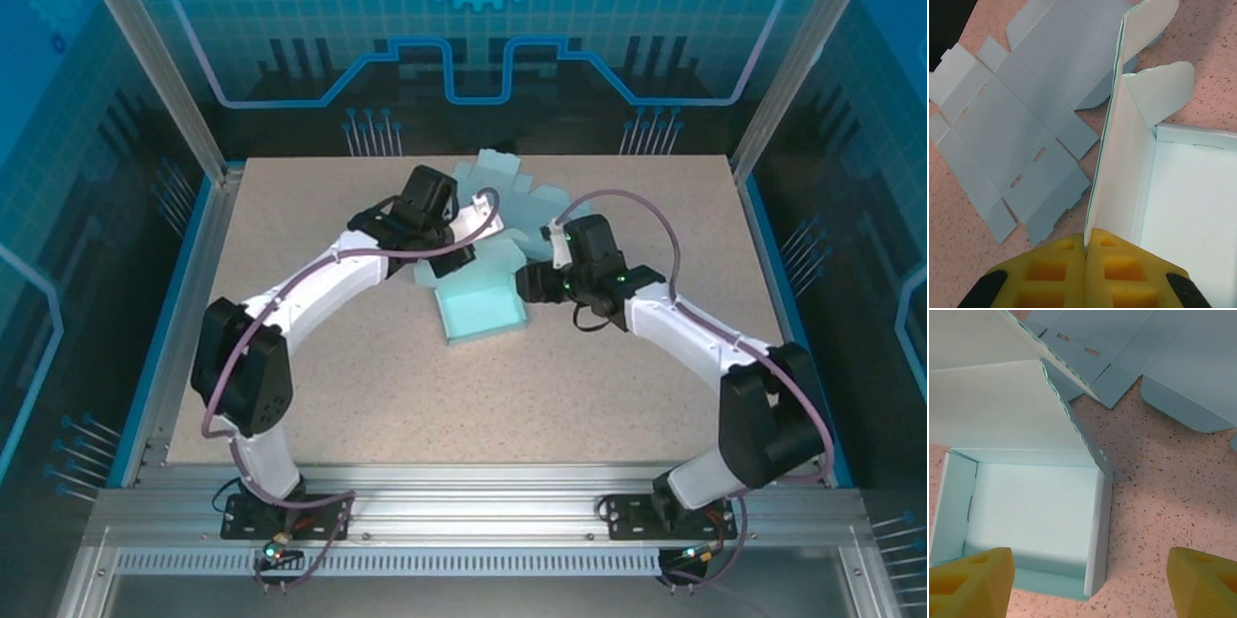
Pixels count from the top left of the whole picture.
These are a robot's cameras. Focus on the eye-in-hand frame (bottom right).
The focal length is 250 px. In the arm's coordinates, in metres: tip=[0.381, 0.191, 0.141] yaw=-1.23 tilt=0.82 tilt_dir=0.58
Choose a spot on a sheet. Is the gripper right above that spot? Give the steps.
Sheet: at (1201, 362)
Where the gripper would land: (1127, 555)
Offset right in the picture ≈ 0.083 m
Offset up in the picture ≈ 0.176 m
Picture right, in the arm's axes = (cos(yaw), sin(yaw)) = (cos(-1.23), sin(-1.23)) = (0.334, -0.942)
Picture up, in the arm's axes = (-sin(yaw), cos(yaw)) = (0.942, 0.334)
Move = offset right × picture right + offset up × picture up = 0.083 × (0.334, -0.942) + 0.176 × (0.942, 0.334) = (0.194, -0.019) m
Goal = tip + move = (0.381, 0.191) + (0.194, -0.019) = (0.575, 0.172) m
Distance to move = √(0.194² + (-0.019)²) = 0.195 m
Lined up (within 0.02 m)? 0.195 ≥ 0.02, so no
